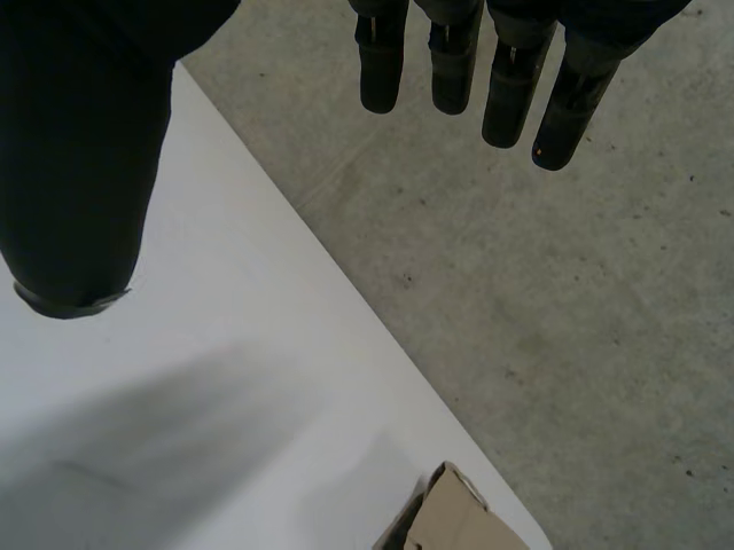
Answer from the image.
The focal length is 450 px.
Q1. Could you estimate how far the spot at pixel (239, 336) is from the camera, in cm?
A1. 40.1 cm

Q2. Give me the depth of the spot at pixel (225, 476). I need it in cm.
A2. 29.2 cm

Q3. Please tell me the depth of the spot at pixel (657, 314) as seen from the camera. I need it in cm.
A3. 58.3 cm

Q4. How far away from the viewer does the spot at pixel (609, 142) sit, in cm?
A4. 58.8 cm

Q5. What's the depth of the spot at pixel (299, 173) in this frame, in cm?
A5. 74.1 cm

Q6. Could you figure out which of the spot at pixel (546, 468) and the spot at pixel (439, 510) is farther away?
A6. The spot at pixel (546, 468)

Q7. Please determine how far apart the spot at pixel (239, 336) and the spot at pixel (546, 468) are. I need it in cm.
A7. 49.8 cm

